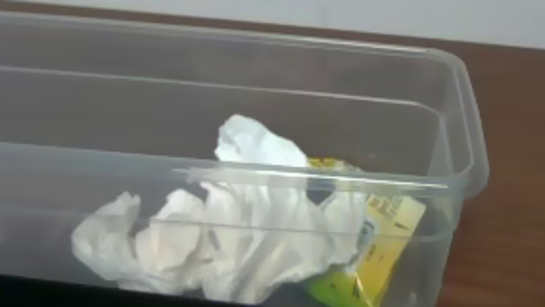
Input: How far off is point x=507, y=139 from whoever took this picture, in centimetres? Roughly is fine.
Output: Depth: 44 centimetres.
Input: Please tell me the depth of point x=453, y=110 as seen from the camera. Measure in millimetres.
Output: Somewhere near 303 millimetres.
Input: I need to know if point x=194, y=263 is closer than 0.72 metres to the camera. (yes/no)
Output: yes
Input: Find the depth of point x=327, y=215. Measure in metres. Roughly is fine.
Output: It's 0.26 metres away.
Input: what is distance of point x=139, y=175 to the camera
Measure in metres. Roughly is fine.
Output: It's about 0.26 metres away.
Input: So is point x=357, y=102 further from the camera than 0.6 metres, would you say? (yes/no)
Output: no
